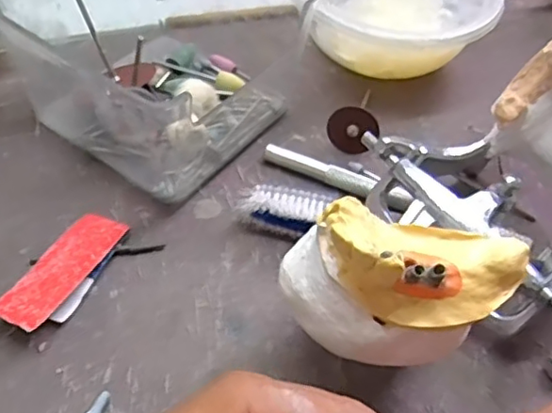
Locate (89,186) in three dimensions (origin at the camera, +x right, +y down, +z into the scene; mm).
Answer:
(-77, -8, 250)

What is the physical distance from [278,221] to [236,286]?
0.030 metres

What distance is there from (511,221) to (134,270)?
157 mm

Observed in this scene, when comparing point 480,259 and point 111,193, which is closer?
point 480,259

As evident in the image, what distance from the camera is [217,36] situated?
1.102 ft

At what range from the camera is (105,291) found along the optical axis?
219mm

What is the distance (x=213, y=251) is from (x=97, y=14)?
0.407ft

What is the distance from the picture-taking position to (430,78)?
30.6 centimetres

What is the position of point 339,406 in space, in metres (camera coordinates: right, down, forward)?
(0.013, 0.043, 0.127)

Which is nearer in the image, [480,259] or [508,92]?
[480,259]

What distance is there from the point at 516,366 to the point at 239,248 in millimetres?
110

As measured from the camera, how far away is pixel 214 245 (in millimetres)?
235

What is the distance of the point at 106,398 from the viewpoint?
19.2cm

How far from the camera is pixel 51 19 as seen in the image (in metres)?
0.255

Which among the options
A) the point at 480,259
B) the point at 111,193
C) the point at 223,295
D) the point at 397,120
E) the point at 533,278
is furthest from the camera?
the point at 397,120

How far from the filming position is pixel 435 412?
200 mm

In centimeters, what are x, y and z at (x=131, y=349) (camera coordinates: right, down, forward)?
(-4.9, 4.9, 20.6)

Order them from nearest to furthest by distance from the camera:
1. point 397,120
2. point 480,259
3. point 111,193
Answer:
point 480,259, point 111,193, point 397,120

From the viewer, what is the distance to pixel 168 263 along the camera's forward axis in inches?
9.00

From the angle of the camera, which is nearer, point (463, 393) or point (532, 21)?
point (463, 393)

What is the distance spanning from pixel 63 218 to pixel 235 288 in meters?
0.076

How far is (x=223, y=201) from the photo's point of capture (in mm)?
249

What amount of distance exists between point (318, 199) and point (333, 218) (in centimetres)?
7.7
